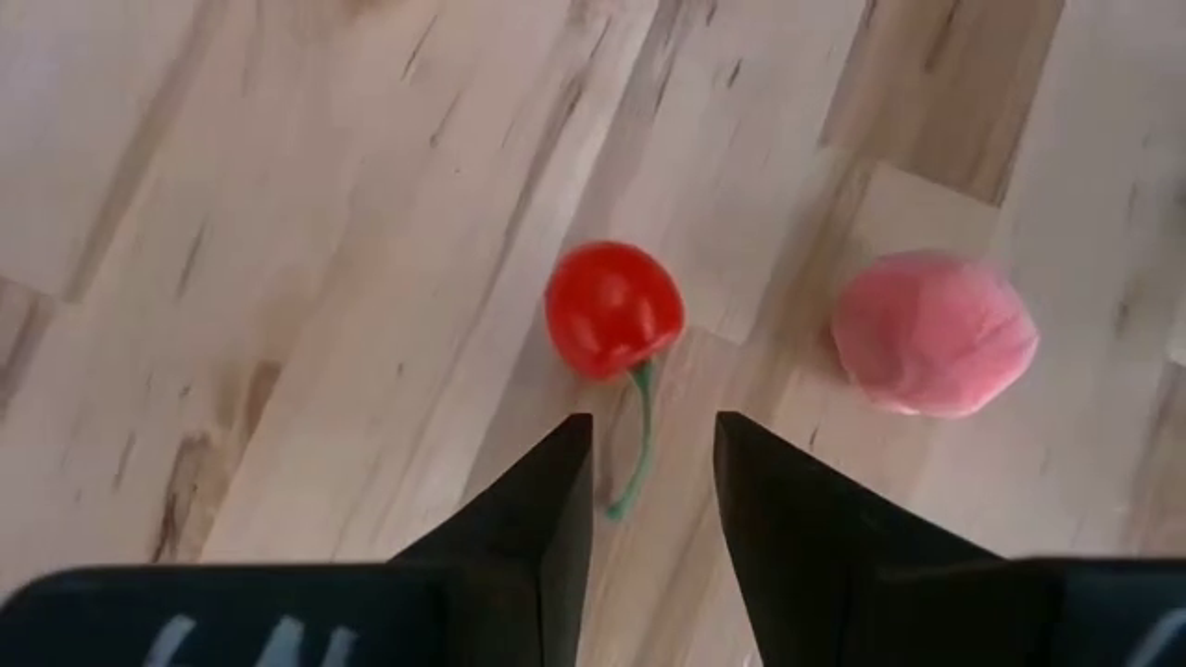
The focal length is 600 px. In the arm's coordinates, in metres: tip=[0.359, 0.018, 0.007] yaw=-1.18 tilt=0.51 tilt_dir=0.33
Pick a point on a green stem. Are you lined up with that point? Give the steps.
Green stem: pixel (643, 371)
Going straight down, the gripper lands at: (655, 434)
Error right in the image: about -0.003 m
Error up in the image: about 0.013 m
Image right, in the arm's axes = (cos(yaw), sin(yaw)) = (cos(-1.18), sin(-1.18)) = (0.381, -0.925)
Image up, in the arm's axes = (-sin(yaw), cos(yaw)) = (0.925, 0.381)
Move = error right * image right + error up * image up = -0.003 * (0.381, -0.925) + 0.013 * (0.925, 0.381) = (0.011, 0.008) m
Target = tip + move = (0.359, 0.018) + (0.011, 0.008) = (0.370, 0.026) m
Length of the move = sqrt(0.011^2 + 0.008^2) = 0.014 m
Lined up (within 0.02 m)? 0.014 < 0.02, so yes
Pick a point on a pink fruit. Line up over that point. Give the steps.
Pink fruit: pixel (933, 325)
Going straight down, the gripper lands at: (655, 434)
Error right in the image: about 0.044 m
Error up in the image: about 0.018 m
Image right, in the arm's axes = (cos(yaw), sin(yaw)) = (cos(-1.18), sin(-1.18)) = (0.381, -0.925)
Image up, in the arm's axes = (-sin(yaw), cos(yaw)) = (0.925, 0.381)
Move = error right * image right + error up * image up = 0.044 * (0.381, -0.925) + 0.018 * (0.925, 0.381) = (0.033, -0.034) m
Target = tip + move = (0.359, 0.018) + (0.033, -0.034) = (0.392, -0.016) m
Length of the move = sqrt(0.033^2 + (-0.034)^2) = 0.047 m
Lined up before the move (within 0.02 m)? 0.047 >= 0.02, so no
